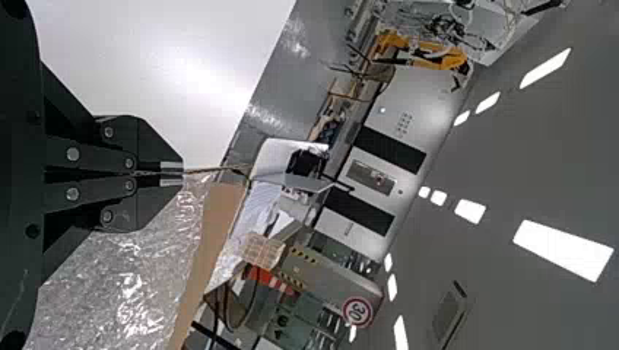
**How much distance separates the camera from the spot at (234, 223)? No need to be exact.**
about 110 cm

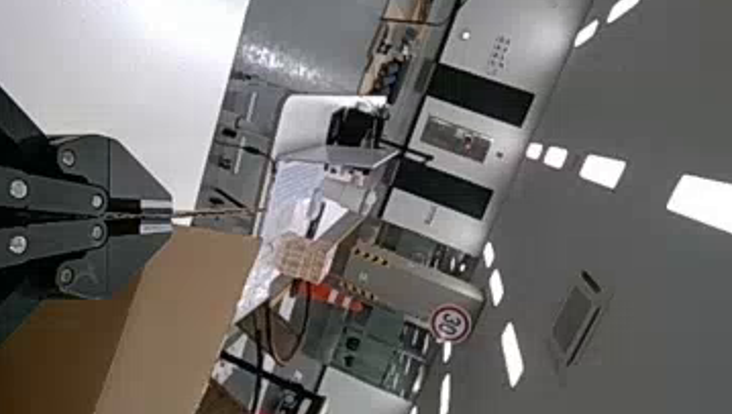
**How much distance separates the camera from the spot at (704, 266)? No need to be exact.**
about 267 cm

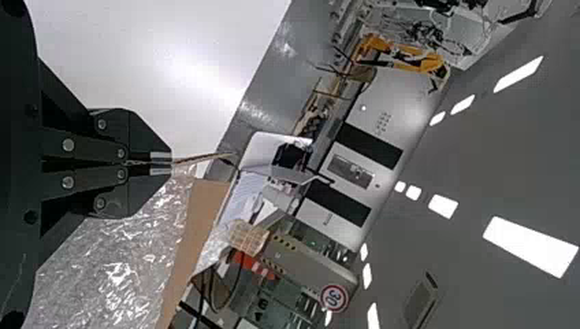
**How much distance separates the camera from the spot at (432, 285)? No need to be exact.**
about 382 cm

